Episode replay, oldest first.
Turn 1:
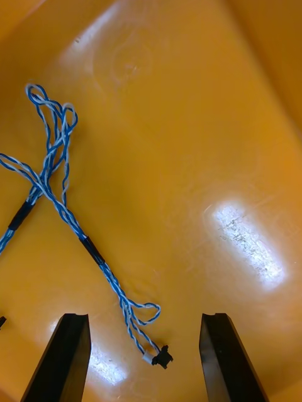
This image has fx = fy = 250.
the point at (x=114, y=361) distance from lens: 0.18 meters
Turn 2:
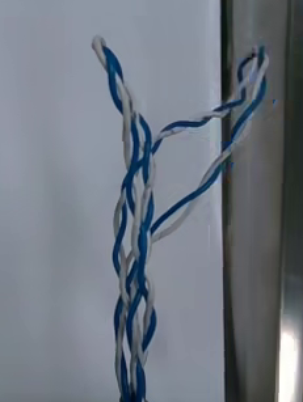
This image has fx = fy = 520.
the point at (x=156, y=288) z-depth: 0.19 meters
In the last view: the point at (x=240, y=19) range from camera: 0.16 meters
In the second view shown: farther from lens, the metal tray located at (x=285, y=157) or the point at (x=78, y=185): The point at (x=78, y=185)
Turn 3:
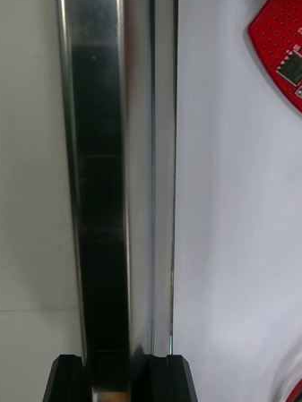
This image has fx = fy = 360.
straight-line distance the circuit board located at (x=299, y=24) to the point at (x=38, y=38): 0.06 meters
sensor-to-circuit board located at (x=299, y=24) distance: 0.08 meters
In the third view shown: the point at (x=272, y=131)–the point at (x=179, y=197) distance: 0.03 meters
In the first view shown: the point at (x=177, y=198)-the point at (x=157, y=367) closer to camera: The point at (x=177, y=198)
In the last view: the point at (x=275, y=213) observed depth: 0.10 meters
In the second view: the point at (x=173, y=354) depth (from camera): 0.20 meters
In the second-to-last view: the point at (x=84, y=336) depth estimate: 0.19 meters
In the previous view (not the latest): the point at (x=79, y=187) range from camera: 0.18 meters
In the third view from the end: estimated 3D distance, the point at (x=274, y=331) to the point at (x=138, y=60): 0.20 meters
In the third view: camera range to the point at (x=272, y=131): 0.09 meters
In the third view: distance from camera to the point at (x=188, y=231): 0.10 meters
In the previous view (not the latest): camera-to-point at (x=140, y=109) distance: 0.17 meters
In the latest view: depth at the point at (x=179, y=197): 0.10 meters
